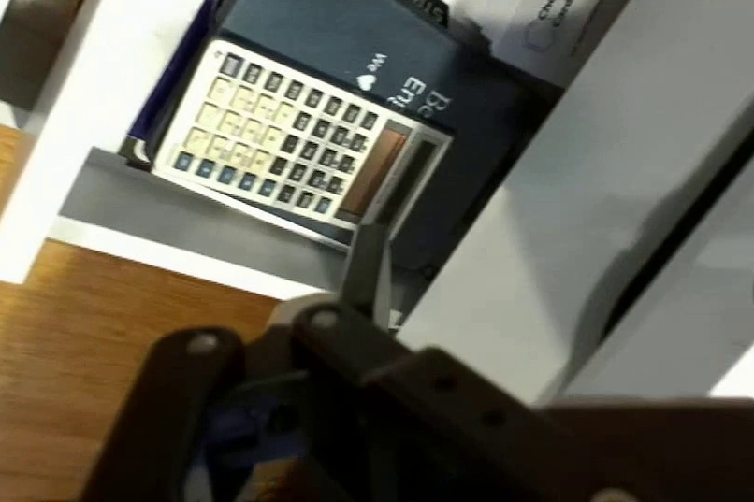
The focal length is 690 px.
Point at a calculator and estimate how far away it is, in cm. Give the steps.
Position in the image: (276, 138)
Edges: (179, 100), (414, 200)
Apparent span = √((414 − 179)² + (200 − 100)²) = 255 px
True span ≈ 13.4 cm
Distance = focal length × true span / apparent span = 690 × 13.4 / 255 = 36.3 cm
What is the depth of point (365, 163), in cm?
36.0
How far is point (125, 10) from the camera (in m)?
0.248
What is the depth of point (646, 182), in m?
0.257
